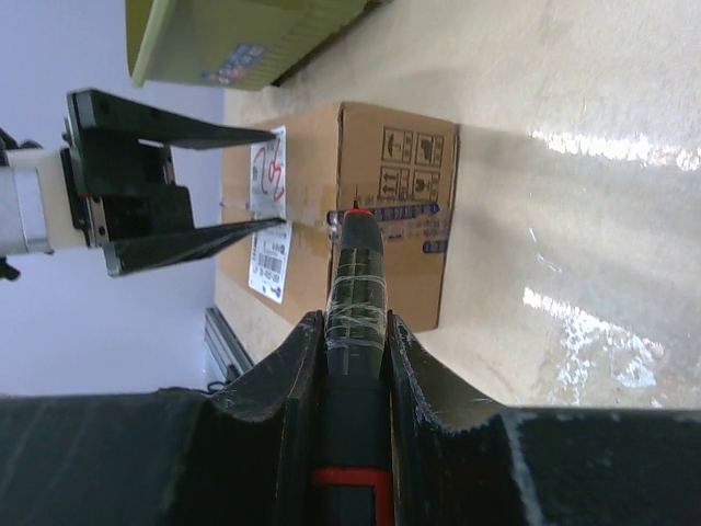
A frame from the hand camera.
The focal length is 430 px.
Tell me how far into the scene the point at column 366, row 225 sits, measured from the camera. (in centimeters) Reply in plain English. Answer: Maybe 17.2 cm.
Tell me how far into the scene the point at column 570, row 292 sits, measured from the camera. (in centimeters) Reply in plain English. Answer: Maybe 22.7 cm.
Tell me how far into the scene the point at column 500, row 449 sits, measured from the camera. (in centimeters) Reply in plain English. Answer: Maybe 4.0 cm.
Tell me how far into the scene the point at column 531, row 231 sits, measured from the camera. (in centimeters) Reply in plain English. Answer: Maybe 24.5 cm.
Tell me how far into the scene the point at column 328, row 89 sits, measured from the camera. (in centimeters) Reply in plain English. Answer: Maybe 44.2 cm.
